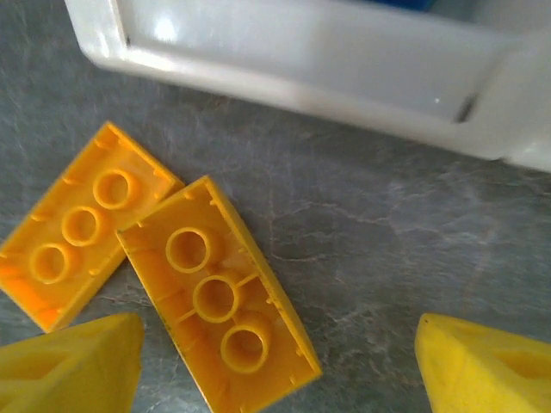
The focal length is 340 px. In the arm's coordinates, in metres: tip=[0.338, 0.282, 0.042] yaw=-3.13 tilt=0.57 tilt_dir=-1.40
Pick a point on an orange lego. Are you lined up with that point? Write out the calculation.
Orange lego: at (64, 251)
Spot straight below the gripper: (280, 328)
Gap right in the image ≈ -0.071 m
Gap up in the image ≈ 0.021 m
Image right, in the arm's axes = (cos(yaw), sin(yaw)) = (cos(-3.13), sin(-3.13)) = (-1.000, -0.012)
Image up, in the arm's axes = (-sin(yaw), cos(yaw)) = (0.012, -1.000)
Move = gap right × image right + gap up × image up = -0.071 × (-1.000, -0.012) + 0.021 × (0.012, -1.000) = (0.071, -0.020) m
Goal = tip + move = (0.338, 0.282) + (0.071, -0.020) = (0.409, 0.262) m
Length of the move = √(0.071² + (-0.020)²) = 0.074 m
Lined up (within 0.02 m)? 0.074 ≥ 0.02, so no
